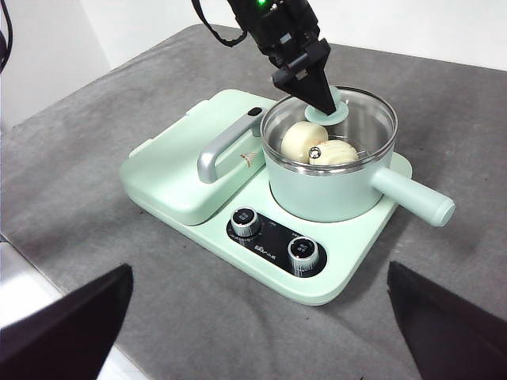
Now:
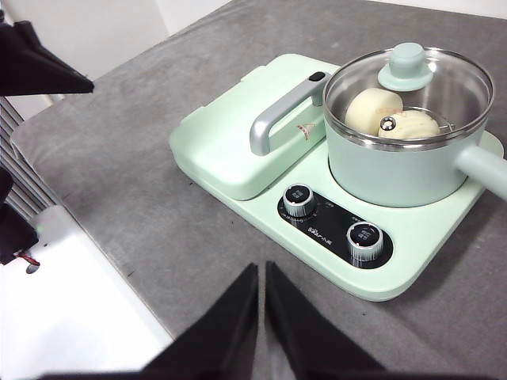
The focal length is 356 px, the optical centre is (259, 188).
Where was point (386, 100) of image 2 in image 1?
[313, 132]
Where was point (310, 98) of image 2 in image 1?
[250, 130]
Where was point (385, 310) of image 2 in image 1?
[324, 313]
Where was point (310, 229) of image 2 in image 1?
[256, 246]
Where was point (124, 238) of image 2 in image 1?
[76, 271]
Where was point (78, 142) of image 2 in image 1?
[21, 178]
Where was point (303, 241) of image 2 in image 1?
[251, 258]
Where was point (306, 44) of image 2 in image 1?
[245, 78]
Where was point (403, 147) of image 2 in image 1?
[329, 172]
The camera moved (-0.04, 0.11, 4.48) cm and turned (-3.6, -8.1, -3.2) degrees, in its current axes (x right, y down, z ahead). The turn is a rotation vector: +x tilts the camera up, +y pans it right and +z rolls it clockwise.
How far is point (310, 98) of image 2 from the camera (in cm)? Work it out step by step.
Match in image 1: (250, 130)
Lens distortion: small
Corrected for the turn = (250, 130) rotated by (3.6, 8.1, 3.2) degrees = (305, 107)
Parallax in y = 107 - 98 = 9 px, too small to triangulate
Depth ≈ 44.7 cm
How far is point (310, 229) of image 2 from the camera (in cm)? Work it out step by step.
Match in image 1: (256, 246)
Lens distortion: small
Corrected for the turn = (256, 246) rotated by (3.6, 8.1, 3.2) degrees = (304, 225)
Parallax in x = 304 - 310 = -6 px, too small to triangulate
Depth ≈ 37.4 cm
